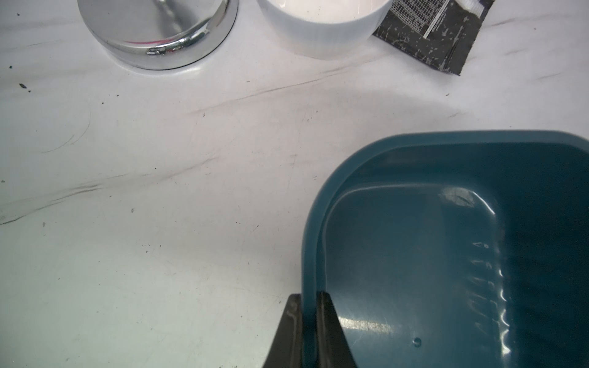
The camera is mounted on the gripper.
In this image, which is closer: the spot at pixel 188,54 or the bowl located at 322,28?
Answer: bowl located at 322,28
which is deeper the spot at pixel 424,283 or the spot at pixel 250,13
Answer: spot at pixel 250,13
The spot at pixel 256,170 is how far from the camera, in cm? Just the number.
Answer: 18.2
